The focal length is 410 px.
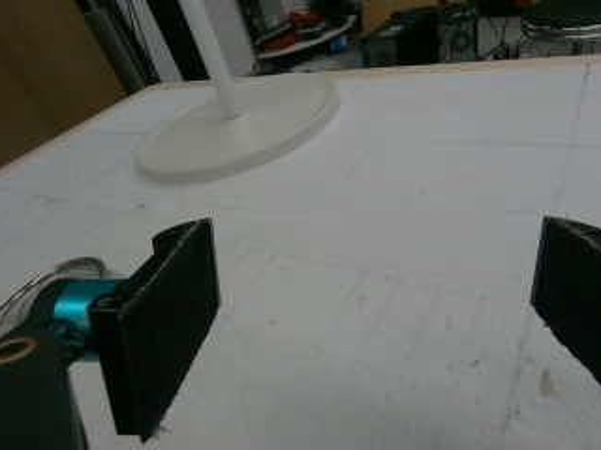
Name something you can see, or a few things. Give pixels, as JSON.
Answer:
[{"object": "strainer ring", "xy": [47, 280]}]

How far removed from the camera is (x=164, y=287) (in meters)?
0.076

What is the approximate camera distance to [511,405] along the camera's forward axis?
0.135m

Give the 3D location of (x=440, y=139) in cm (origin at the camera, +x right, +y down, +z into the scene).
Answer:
(10.1, -6.2, 28.6)

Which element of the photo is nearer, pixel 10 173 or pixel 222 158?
pixel 222 158

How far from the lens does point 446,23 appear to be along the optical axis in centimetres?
155.5

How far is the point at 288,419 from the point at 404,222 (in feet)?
0.399

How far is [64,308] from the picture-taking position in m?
0.074

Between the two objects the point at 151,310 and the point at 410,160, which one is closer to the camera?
the point at 151,310

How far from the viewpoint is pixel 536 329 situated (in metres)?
0.153

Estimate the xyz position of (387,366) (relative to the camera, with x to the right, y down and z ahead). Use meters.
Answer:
(0.035, 0.057, 0.162)

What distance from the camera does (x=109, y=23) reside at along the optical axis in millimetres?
1932

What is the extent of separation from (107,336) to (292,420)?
4.42 inches

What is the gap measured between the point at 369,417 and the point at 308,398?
2.6cm

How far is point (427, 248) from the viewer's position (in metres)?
0.206

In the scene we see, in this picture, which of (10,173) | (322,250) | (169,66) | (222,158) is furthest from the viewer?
(169,66)

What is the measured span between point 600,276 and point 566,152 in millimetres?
197

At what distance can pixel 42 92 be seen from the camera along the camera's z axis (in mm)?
1786
